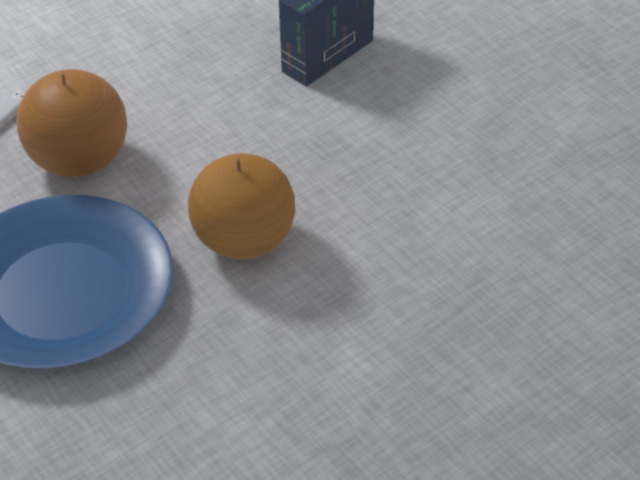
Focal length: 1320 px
What depth would a depth sensor at the camera report for the plate seen at <77, 279>? Report lengths in centimetres.
About 92.9 cm
Depth of the spot at pixel <573, 165> from the viewer? Report lengths in centimetres.
About 100.7 cm
what is distance of the plug seen at <10, 106> to the camera
Report lengths in centimetres.
About 105.0 cm
Please tell me the depth of the spot at pixel <232, 238> as seen from the camera. Report lengths in centimetres.
About 90.3 cm
Estimate the camera's range to the spot at pixel <219, 230>. Report lengths in centimetres.
About 90.2 cm
what is distance of the spot at pixel <606, 136> to the camera
Report lengths in centimetres.
About 102.9 cm
